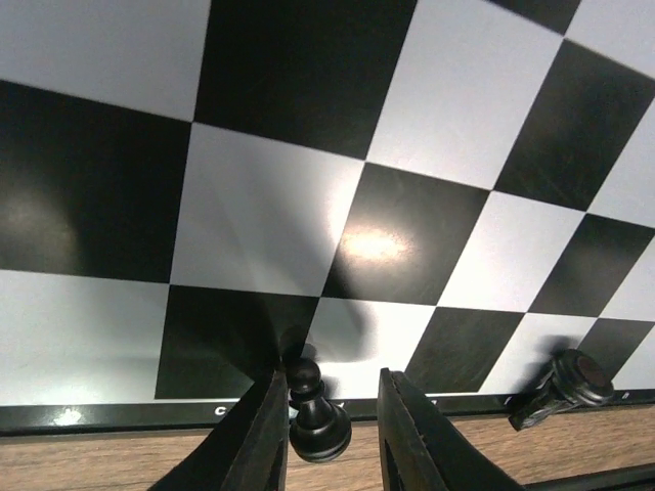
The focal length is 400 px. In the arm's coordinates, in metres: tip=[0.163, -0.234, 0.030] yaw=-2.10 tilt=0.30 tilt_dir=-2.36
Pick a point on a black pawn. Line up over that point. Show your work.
Black pawn: at (321, 430)
Where the gripper would land: (334, 395)
Offset right in the image: about -0.005 m
Offset up in the image: about -0.005 m
Image right, in the arm's axes = (cos(yaw), sin(yaw)) = (cos(-2.10), sin(-2.10)) = (-0.505, -0.863)
Image up, in the arm's axes = (-sin(yaw), cos(yaw)) = (0.863, -0.505)
Move = offset right * image right + offset up * image up = -0.005 * (-0.505, -0.863) + (-0.005) * (0.863, -0.505) = (-0.002, 0.007) m
New position = tip + move = (0.163, -0.234) + (-0.002, 0.007) = (0.161, -0.227) m
Length of the move = sqrt((-0.002)^2 + 0.007^2) = 0.007 m
Already lined up (within 0.02 m)? 0.007 < 0.02, so yes
